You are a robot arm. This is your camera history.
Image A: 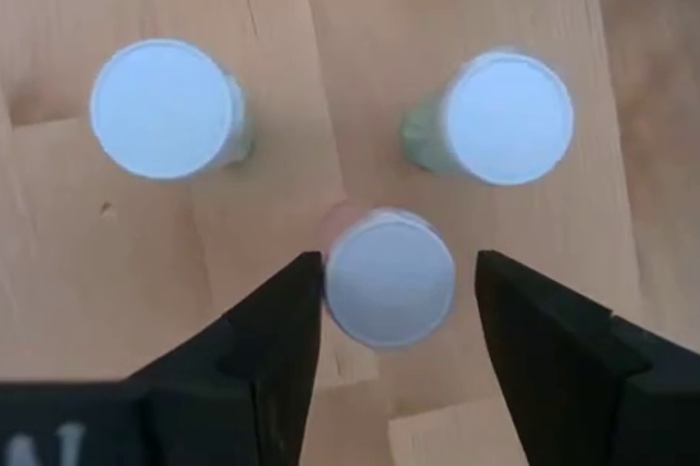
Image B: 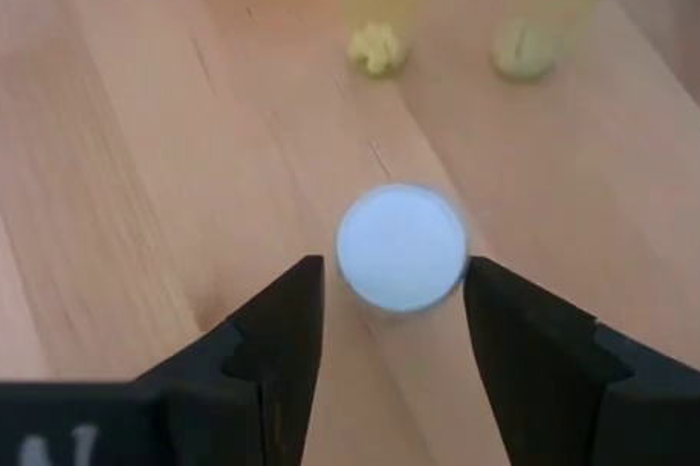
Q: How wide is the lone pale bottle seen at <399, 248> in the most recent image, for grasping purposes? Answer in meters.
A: 0.027
